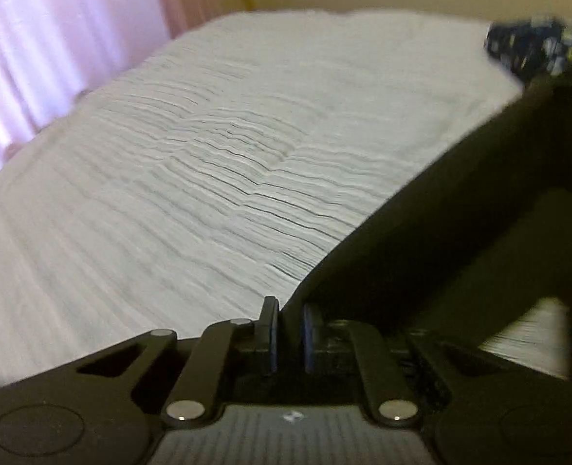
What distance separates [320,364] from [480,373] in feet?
0.147

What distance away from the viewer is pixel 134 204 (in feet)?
1.369

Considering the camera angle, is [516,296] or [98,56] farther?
[98,56]

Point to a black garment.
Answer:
[469, 218]

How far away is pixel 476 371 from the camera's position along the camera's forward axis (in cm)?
7.7

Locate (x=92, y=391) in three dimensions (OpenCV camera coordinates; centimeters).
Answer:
(-4.1, 3.4, 6.3)

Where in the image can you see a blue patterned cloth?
(528, 40)

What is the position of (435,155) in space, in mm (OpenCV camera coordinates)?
(166, -85, 371)

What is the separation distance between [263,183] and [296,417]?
34.5 centimetres

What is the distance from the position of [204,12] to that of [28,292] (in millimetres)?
1761

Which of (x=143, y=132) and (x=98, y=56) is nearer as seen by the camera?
(x=143, y=132)

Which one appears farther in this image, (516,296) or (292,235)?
(292,235)

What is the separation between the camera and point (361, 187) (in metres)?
0.363

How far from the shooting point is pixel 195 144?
0.476 metres

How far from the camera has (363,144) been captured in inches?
16.02

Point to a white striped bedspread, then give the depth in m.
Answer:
[163,198], 0.413 m

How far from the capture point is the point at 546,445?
4.3cm

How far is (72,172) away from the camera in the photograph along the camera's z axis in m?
0.509

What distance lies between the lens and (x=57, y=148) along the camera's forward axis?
0.583m

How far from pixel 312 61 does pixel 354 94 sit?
146 mm
